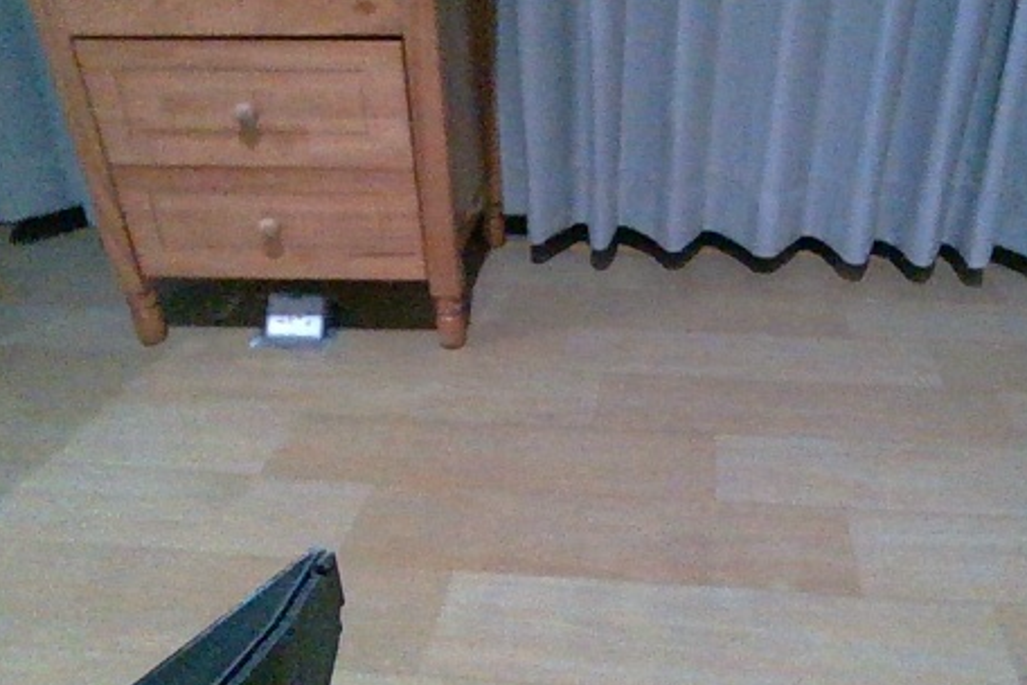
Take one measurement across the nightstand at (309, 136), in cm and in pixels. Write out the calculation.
Real size ≈ 54.5 cm
Edges: (75, 142), (496, 132)
Apparent size = √((496 − 75)² + (142 − 132)²) = 421 px
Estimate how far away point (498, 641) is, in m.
0.806
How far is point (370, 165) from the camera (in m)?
1.061
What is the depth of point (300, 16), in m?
0.974
